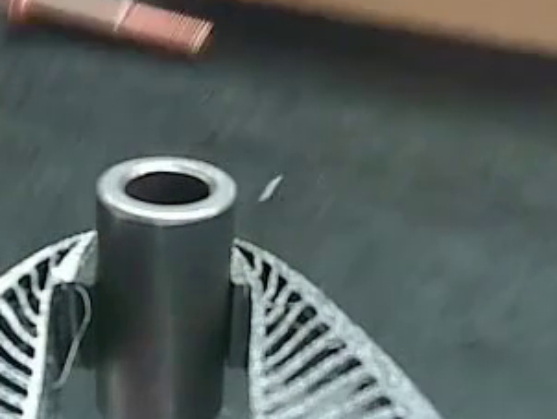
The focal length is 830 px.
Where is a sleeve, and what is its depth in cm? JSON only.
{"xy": [163, 311], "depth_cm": 11.5}
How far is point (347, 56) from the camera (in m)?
0.27
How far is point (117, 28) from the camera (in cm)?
29.2
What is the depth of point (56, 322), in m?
0.11
